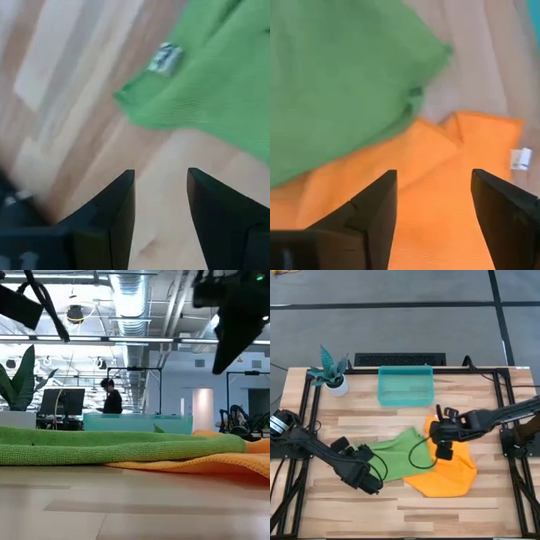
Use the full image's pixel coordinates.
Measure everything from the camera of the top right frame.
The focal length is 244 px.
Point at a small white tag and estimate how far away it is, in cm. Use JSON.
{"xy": [520, 158], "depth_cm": 25.2}
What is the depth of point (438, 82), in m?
0.243
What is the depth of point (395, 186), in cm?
9.1
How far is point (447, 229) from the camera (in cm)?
23.0
